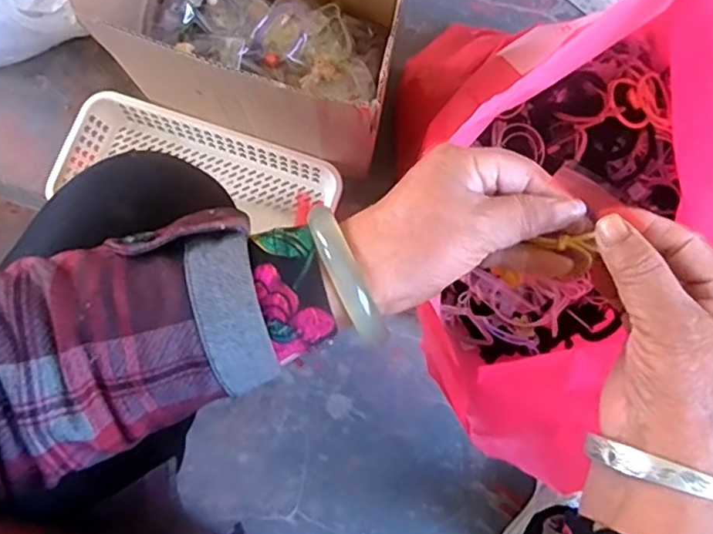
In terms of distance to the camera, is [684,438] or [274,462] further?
[274,462]

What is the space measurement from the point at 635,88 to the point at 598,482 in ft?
1.21

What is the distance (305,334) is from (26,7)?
444 millimetres

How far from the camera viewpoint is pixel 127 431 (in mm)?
306

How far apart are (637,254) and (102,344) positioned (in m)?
0.24

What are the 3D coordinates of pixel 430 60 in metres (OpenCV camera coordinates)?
(0.076, -0.213, 0.611)

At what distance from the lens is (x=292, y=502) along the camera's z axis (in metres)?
0.77

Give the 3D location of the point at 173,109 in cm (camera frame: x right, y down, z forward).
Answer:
(-17.8, -15.4, 57.9)

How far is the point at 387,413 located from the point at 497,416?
345 millimetres

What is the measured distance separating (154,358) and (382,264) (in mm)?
113

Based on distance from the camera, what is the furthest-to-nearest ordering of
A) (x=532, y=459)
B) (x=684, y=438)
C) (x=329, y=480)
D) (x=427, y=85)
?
(x=329, y=480)
(x=427, y=85)
(x=532, y=459)
(x=684, y=438)

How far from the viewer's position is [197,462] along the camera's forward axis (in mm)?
780

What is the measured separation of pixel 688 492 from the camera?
0.829 ft

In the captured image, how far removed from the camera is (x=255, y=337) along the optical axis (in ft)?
0.94

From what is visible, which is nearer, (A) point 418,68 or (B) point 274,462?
(A) point 418,68

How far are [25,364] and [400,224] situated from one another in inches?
7.10

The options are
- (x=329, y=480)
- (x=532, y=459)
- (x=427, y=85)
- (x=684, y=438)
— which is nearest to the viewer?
(x=684, y=438)

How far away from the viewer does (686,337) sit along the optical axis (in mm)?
256

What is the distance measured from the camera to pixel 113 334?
0.28 metres

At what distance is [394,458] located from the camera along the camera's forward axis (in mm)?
783

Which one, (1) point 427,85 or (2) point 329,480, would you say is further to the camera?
(2) point 329,480

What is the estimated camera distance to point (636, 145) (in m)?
0.53

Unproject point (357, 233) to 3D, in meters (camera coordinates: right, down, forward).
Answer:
(0.000, -0.017, 0.287)
